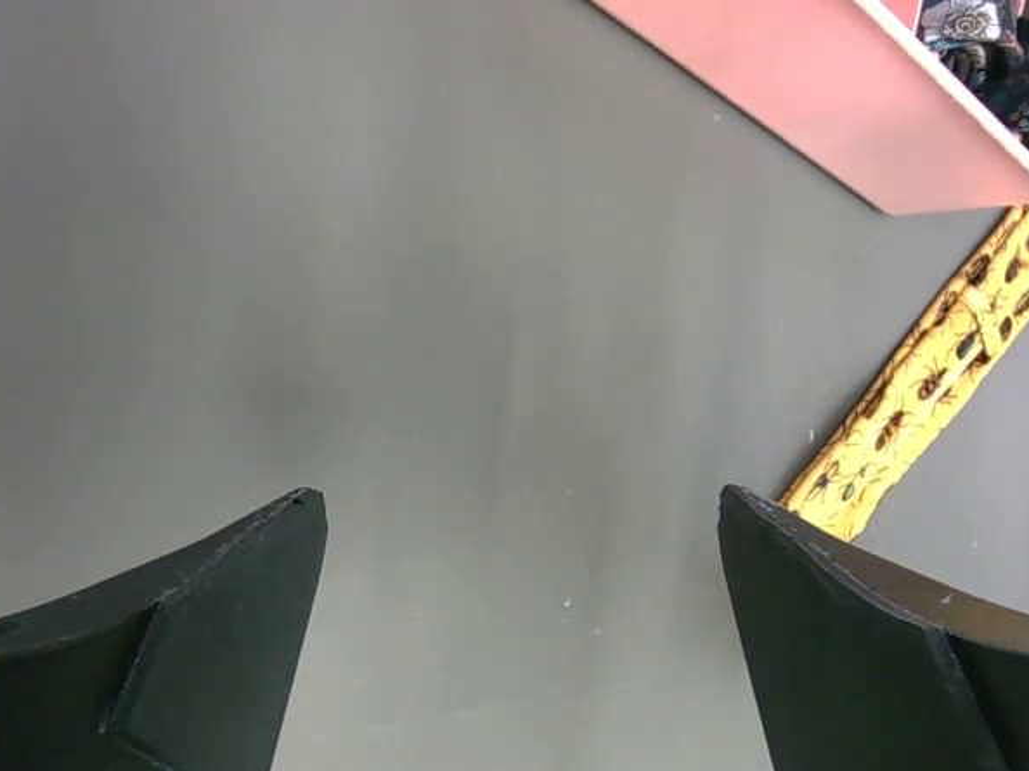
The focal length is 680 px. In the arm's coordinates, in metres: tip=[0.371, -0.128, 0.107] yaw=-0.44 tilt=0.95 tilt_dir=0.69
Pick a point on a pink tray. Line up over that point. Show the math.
Pink tray: at (839, 77)
Going straight down, the gripper lands at: (380, 464)
Error right in the image ≈ 0.152 m
Error up in the image ≈ 0.139 m
Image right, in the arm's axes = (cos(yaw), sin(yaw)) = (cos(-0.44), sin(-0.44)) = (0.905, -0.426)
Image up, in the arm's axes = (-sin(yaw), cos(yaw)) = (0.426, 0.905)
Move = error right * image right + error up * image up = 0.152 * (0.905, -0.426) + 0.139 * (0.426, 0.905) = (0.197, 0.061) m
New position = tip + move = (0.371, -0.128) + (0.197, 0.061) = (0.568, -0.067) m
Distance to move = sqrt(0.197^2 + 0.061^2) = 0.206 m
Lined up before moving (within 0.02 m)? 0.206 >= 0.02, so no
